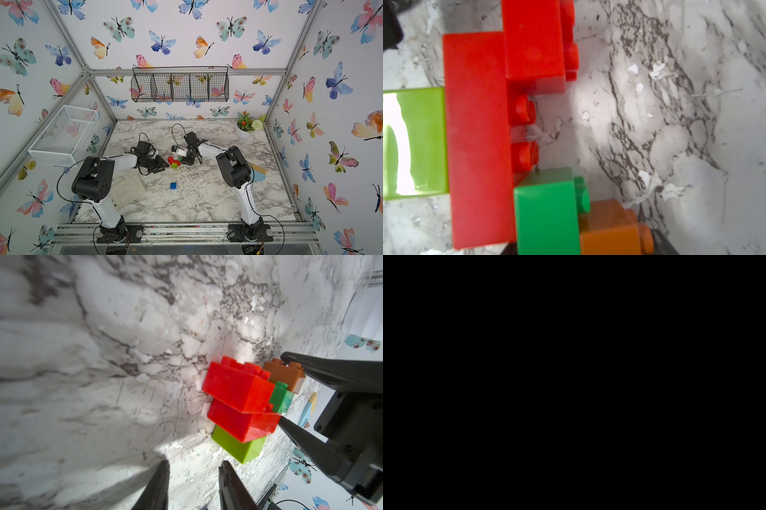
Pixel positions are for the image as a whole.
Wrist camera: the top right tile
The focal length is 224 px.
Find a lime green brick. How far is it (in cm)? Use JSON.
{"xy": [414, 141], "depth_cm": 7.3}
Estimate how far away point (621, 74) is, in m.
0.11
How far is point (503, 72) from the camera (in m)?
0.08
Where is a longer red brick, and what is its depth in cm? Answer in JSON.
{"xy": [478, 141], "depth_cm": 7.2}
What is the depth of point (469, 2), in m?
0.10
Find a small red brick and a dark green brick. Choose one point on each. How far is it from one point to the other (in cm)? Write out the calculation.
Small red brick: at (531, 30), depth ~ 7.6 cm
Dark green brick: at (549, 237), depth ~ 6.9 cm
Gap across the image ~ 6.3 cm
Depth gap = 7.6 - 6.9 = 0.7 cm
Straight-line distance = sqrt(gap across the image**2 + depth gap**2) = sqrt(6.3**2 + 0.7**2) = 6.3 cm
